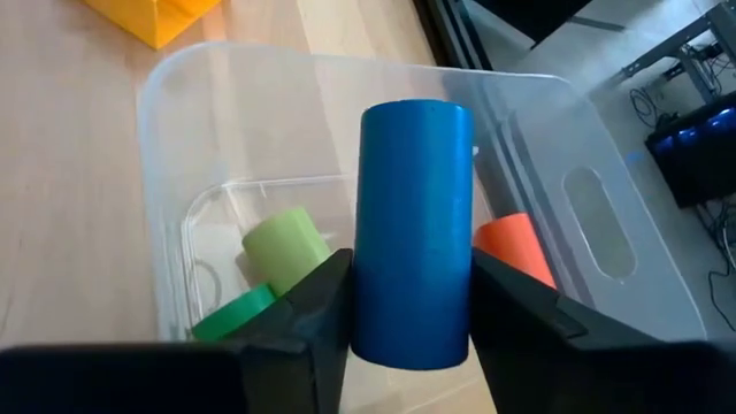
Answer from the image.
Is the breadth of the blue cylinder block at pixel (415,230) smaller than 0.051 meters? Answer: Yes
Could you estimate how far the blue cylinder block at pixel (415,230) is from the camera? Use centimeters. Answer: Approximately 8.6 centimeters
